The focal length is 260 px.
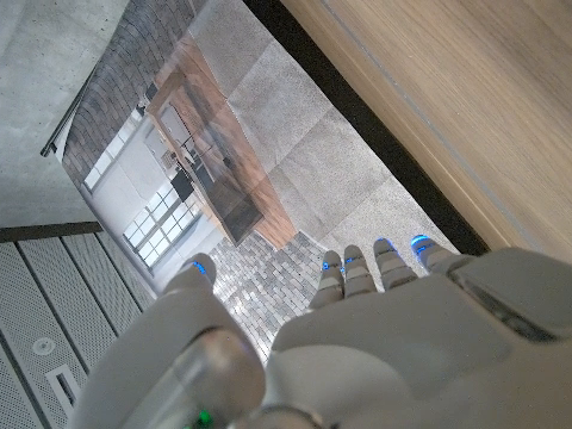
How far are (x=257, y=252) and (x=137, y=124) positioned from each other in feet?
1.823

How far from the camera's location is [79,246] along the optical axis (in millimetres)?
1552

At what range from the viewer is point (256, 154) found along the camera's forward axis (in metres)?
0.732

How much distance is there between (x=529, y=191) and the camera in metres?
0.282

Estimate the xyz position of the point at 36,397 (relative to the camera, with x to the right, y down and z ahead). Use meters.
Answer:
(-0.981, 0.663, 1.019)

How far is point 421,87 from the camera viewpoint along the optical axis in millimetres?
344

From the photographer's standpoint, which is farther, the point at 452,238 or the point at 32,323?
the point at 32,323

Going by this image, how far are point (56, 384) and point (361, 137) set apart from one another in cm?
147.4

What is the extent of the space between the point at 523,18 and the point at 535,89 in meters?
0.051

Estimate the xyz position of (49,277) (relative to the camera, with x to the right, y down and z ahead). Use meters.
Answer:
(-1.194, 0.293, 1.334)

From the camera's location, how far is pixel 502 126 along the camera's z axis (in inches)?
9.85

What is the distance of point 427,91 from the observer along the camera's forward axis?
337 mm

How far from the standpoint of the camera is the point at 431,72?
0.974ft

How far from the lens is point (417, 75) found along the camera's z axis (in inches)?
13.10

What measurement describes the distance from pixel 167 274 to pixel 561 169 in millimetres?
891

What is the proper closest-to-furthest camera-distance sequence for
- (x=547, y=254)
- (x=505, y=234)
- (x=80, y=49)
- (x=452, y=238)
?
(x=547, y=254), (x=505, y=234), (x=452, y=238), (x=80, y=49)

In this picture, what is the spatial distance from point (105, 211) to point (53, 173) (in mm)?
631

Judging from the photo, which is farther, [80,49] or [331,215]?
[80,49]

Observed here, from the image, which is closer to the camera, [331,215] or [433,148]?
[433,148]

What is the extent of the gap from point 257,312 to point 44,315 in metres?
1.153

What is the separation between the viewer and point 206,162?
78.3cm

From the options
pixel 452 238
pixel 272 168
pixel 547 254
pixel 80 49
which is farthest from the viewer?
pixel 80 49

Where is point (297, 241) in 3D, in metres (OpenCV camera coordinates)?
(0.031, 0.066, 0.695)
